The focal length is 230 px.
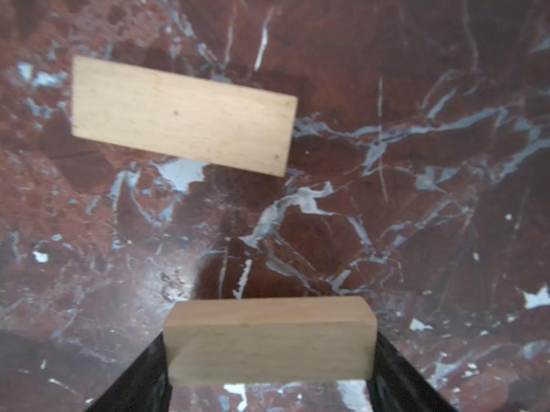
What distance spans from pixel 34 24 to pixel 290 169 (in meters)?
0.111

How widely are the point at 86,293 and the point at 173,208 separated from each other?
5.9 centimetres

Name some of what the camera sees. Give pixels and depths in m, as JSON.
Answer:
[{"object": "tan bar", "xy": [269, 343], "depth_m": 0.082}]

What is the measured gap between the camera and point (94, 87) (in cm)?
7.6

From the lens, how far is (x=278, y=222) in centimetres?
9.8

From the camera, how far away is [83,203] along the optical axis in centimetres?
9.8

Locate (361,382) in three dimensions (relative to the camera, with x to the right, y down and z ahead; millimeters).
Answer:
(40, 78, 111)

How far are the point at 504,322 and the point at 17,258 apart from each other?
0.219m

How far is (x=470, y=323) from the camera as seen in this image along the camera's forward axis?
105mm

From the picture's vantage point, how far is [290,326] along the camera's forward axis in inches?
3.18

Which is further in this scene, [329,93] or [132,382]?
[329,93]

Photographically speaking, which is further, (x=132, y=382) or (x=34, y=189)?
(x=34, y=189)

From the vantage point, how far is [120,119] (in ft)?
0.256

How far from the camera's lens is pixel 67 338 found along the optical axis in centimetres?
11.0

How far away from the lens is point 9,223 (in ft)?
0.329

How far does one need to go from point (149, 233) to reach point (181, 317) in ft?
0.123

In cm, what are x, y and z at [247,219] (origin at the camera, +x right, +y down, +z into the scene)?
(-1.2, 0.5, 9.8)
